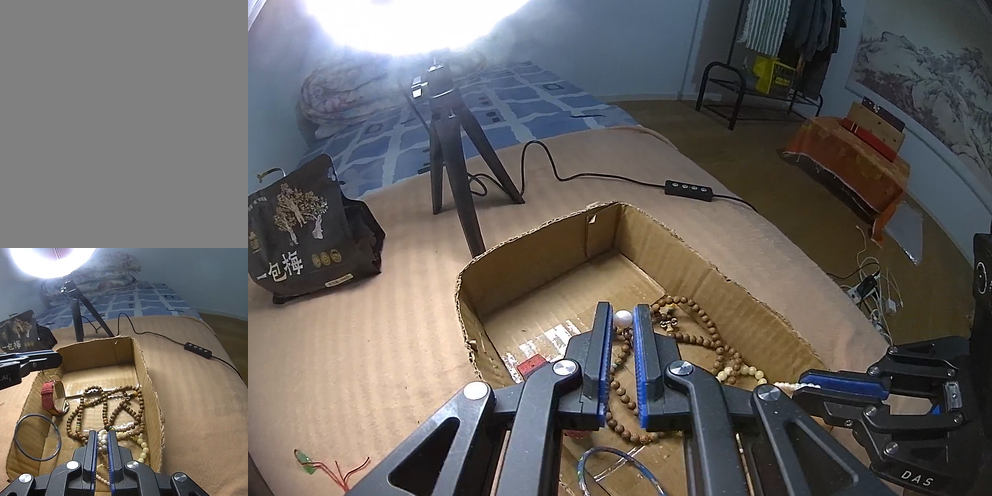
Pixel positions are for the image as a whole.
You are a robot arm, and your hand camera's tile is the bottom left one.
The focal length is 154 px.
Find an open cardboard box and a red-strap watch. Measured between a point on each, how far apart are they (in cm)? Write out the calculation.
Open cardboard box: pixel (150, 390), depth ≈ 18.4 cm
Red-strap watch: pixel (52, 398), depth ≈ 22.3 cm
Offset in the image plane ≈ 13.4 cm
Depth offset = 22.3 - 18.4 = 3.9 cm
Total distance = √(offset in the image plane² + depth offset²) = √(13.4² + 3.9²) = 14.0 cm
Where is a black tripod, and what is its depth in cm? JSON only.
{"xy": [77, 313], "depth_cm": 33.3}
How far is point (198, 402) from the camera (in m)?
0.22
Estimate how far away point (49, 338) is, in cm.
44.3
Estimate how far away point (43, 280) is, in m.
0.88
